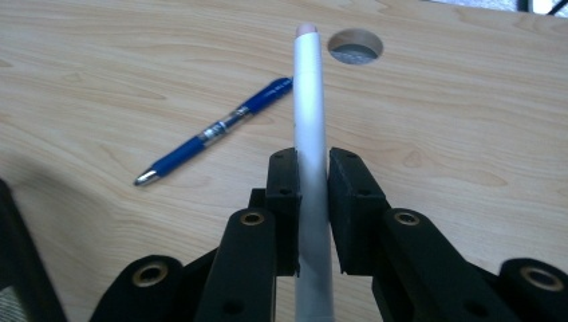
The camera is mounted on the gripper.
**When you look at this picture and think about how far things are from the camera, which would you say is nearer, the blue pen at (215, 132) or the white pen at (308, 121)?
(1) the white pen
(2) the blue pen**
(1)

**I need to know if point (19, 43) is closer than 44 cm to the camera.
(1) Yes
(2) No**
(1)

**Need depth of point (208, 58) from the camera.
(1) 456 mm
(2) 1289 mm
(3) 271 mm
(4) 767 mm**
(3)

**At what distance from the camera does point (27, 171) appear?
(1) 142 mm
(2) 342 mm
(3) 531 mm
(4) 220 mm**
(4)

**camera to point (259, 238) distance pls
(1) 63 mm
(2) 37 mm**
(1)

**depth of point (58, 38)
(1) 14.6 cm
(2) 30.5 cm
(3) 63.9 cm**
(2)

